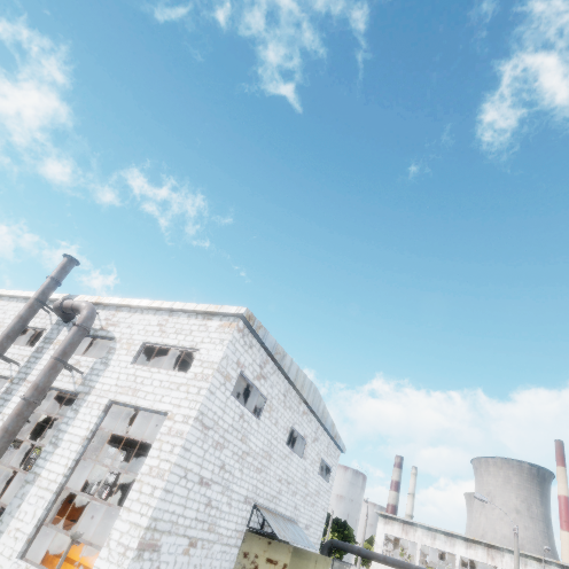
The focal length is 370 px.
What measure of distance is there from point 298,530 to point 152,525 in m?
11.2

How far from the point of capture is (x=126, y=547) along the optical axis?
33.4 feet

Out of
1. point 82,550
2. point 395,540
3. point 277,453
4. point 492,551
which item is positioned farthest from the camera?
point 395,540

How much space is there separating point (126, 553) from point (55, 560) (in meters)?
5.81

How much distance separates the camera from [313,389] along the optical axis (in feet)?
68.9

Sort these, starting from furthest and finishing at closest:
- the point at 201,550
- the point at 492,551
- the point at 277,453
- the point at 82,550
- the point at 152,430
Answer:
1. the point at 492,551
2. the point at 152,430
3. the point at 277,453
4. the point at 82,550
5. the point at 201,550

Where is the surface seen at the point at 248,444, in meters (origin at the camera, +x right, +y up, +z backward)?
(-1.50, -6.90, -15.28)

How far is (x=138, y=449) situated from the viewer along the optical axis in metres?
32.4

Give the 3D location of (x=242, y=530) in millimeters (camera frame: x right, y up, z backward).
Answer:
(-1757, -10553, -15049)

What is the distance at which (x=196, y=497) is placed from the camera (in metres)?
12.4

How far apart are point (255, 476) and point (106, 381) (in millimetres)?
7489

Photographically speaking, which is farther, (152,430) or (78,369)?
(152,430)

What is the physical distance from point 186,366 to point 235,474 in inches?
355

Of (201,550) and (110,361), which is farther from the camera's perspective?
(110,361)

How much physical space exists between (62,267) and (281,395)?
12.5 metres

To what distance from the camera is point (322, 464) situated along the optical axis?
27.1 meters

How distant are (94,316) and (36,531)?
7.80 m

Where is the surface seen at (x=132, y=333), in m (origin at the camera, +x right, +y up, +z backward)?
(-6.40, -2.20, -15.92)

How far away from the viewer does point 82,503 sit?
1072 inches

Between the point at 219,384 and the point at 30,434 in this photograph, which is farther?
the point at 30,434

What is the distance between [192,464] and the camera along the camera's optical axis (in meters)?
12.1

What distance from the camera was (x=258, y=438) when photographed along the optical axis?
16033 mm

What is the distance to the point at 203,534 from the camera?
1273 centimetres
